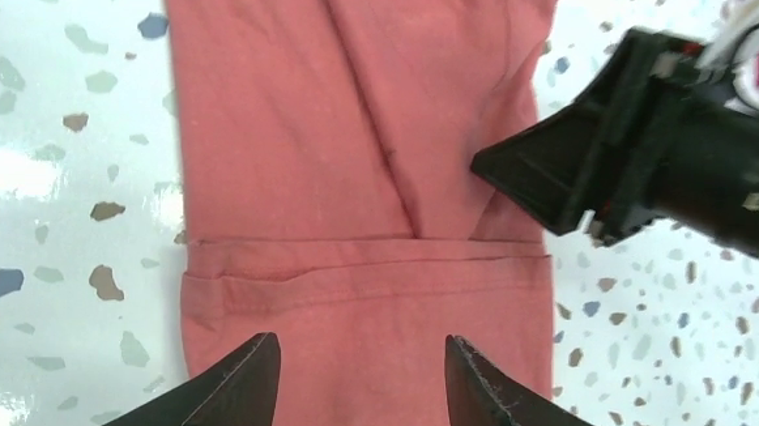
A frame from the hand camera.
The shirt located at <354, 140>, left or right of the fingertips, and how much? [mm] The horizontal offset in the image from the tool tip to the shirt located at <354, 140> is 11 millimeters left.
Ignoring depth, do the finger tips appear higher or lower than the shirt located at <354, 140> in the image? The finger tips are lower in the image.
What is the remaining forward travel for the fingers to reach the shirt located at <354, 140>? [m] The remaining forward travel before the fingers are even with the shirt located at <354, 140> is 0.182 meters.
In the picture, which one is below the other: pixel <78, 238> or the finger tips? The finger tips appear below pixel <78, 238> in the picture.
